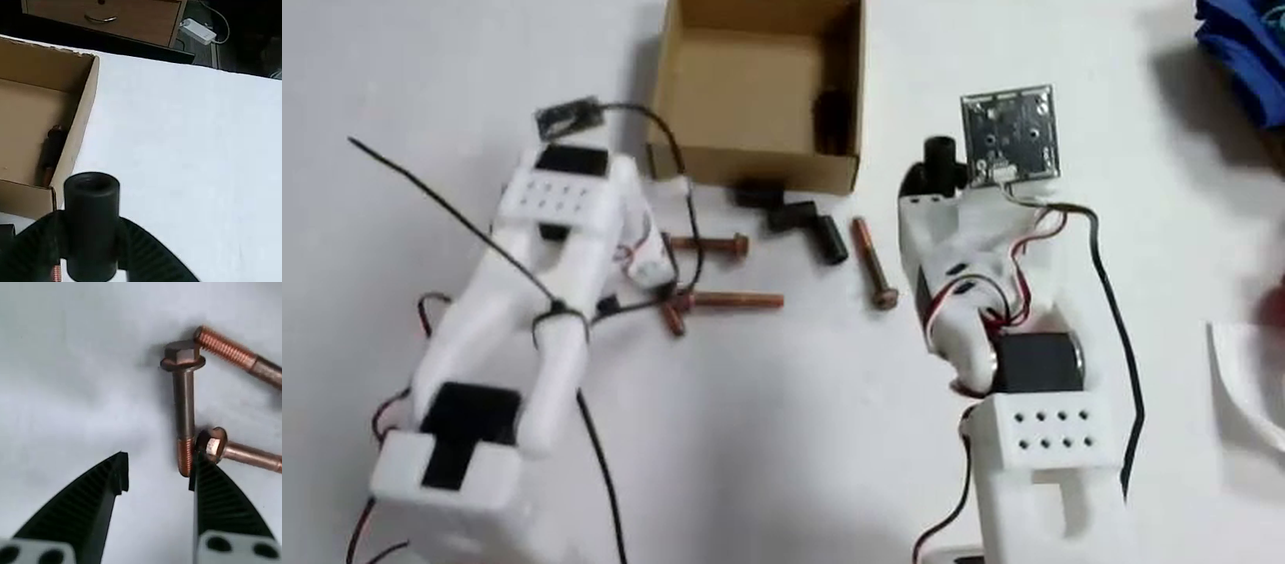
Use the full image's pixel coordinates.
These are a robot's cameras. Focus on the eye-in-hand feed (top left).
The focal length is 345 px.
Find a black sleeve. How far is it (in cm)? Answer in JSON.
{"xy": [92, 223], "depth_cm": 11.9}
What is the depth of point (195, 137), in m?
0.347
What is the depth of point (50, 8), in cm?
113.1
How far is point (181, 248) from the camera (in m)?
0.279
